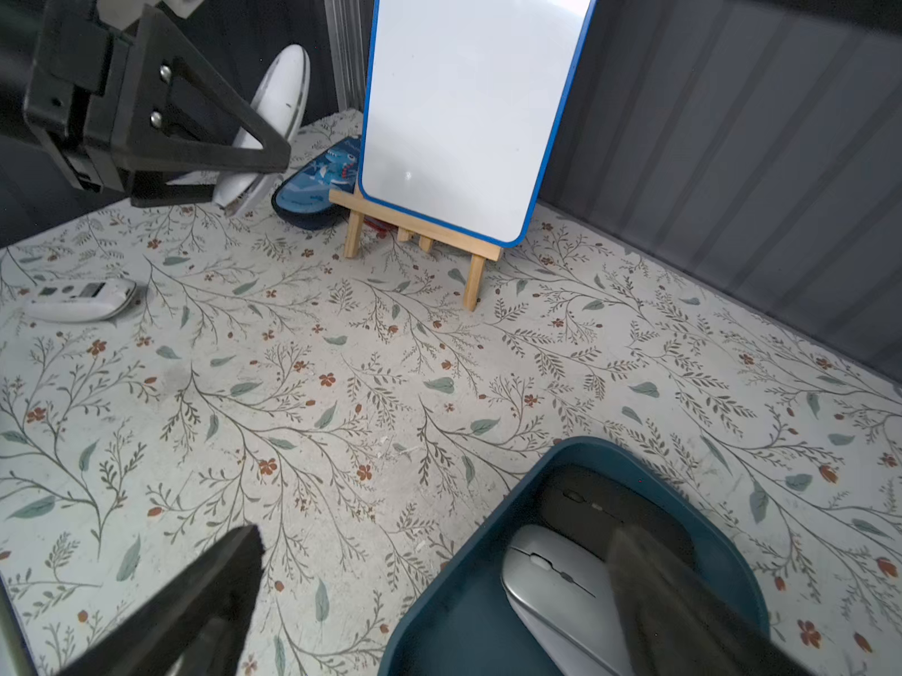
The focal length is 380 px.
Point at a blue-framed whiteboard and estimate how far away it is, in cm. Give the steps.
Position in the image: (470, 74)
Edge pixels: (368, 69), (558, 126)
Size in the image = sqrt((558 - 368)^2 + (126 - 69)^2) = 198 px
Actual size ≈ 20.8 cm
Distance = focal length * actual size / size in the image = 380 * 20.8 / 198 = 39.9 cm
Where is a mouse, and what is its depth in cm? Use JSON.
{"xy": [556, 583], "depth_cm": 26.0}
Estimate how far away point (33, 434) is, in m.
0.356
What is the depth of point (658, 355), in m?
0.448
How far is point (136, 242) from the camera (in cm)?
52.2
